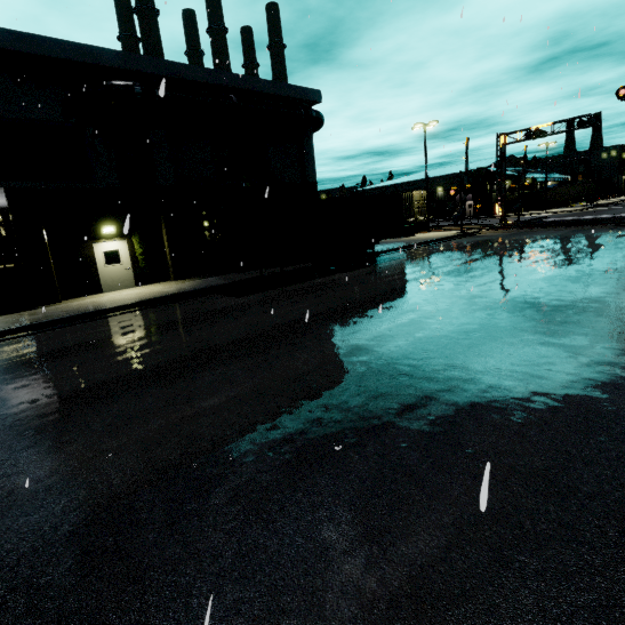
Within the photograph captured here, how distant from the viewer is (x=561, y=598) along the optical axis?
2.59 m

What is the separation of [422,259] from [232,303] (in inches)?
427

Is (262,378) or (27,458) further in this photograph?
(262,378)

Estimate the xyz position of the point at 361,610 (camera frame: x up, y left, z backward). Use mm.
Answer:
(-2038, -334, -2632)

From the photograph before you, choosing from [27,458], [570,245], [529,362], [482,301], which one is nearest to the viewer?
[27,458]

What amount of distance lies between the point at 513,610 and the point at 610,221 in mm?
33461

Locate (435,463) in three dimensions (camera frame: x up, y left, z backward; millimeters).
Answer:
(-1587, -1302, -3987)

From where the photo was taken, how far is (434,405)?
512 centimetres

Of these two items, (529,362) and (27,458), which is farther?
(529,362)

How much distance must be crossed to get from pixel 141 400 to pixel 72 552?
9.91 feet

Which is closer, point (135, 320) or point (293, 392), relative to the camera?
point (293, 392)

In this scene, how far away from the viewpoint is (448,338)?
24.7 feet

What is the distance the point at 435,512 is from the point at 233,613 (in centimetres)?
182

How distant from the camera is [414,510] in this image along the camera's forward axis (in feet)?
11.2

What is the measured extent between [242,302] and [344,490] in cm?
1021

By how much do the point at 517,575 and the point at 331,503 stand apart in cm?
153

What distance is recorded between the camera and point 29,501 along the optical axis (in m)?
4.04

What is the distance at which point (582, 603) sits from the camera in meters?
2.54

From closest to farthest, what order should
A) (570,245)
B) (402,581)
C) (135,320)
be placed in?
1. (402,581)
2. (135,320)
3. (570,245)

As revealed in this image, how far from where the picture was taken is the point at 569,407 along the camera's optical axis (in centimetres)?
474

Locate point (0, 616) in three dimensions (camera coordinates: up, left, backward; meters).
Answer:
(-2.27, 2.34, -2.83)

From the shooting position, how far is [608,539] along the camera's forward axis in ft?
9.72

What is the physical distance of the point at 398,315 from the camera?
31.2 ft
